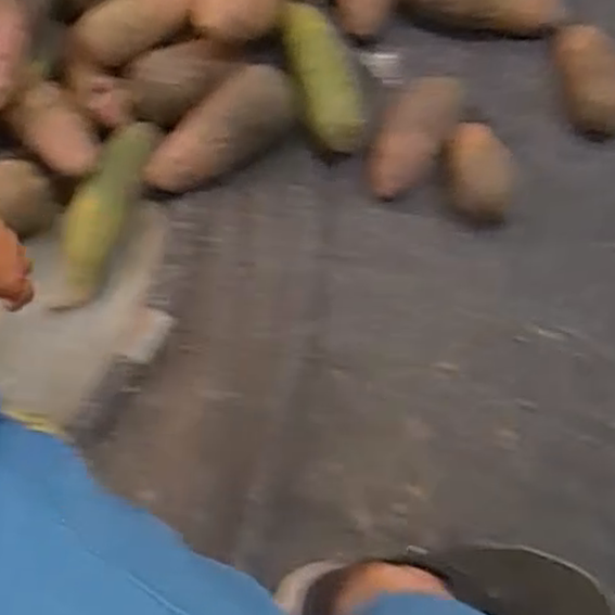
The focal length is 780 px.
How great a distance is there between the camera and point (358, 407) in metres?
0.68

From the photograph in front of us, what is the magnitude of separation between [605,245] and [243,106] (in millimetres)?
378

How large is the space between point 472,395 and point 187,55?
0.45 metres

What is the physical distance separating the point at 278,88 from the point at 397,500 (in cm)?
41.7

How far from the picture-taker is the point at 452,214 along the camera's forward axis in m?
0.76

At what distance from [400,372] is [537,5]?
42.2 centimetres

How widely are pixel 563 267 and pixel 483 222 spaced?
0.09m

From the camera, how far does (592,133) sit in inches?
31.62

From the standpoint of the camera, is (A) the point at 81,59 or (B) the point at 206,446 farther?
(A) the point at 81,59

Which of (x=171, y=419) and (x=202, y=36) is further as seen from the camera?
(x=202, y=36)

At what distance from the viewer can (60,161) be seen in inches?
28.85

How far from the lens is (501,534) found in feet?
2.08

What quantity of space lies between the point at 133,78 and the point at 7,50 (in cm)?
12.3

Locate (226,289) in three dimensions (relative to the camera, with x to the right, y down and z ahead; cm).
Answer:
(-7.7, -1.7, 72.8)

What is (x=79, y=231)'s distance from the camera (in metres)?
0.75

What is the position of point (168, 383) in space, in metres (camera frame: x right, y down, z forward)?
(-0.123, 0.067, 0.687)

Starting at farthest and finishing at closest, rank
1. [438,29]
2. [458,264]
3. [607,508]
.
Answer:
[438,29]
[458,264]
[607,508]

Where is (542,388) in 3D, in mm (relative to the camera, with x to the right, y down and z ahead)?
(204, 70, 683)

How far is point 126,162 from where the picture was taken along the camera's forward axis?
75.6cm

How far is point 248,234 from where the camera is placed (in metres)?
0.75

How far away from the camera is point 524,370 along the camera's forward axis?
69.4cm

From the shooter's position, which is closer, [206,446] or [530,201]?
[206,446]

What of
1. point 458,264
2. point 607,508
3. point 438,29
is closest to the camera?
point 607,508
